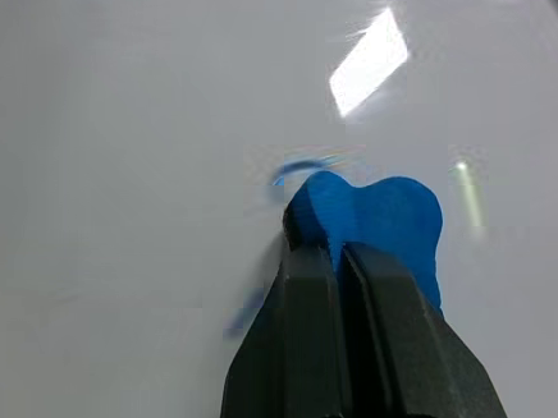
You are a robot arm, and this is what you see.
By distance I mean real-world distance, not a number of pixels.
Operator: From pixel x=399, y=350, how far is pixel x=184, y=285? Roughly is fine. Reply in plain English.
Robot: Best guess: 2 inches.
Operator: what is distance between the eraser at x=383, y=219 and pixel x=179, y=327
Roughly is fine. Reply in plain English.
Robot: Approximately 2 inches.
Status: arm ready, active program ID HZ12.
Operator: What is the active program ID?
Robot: HZ12
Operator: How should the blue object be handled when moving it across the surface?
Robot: Keep a steady, gentle grip on it and press down only lightly.
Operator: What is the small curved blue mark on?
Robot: the shiny white surface
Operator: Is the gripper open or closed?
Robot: The gripper is closed on the blue object.
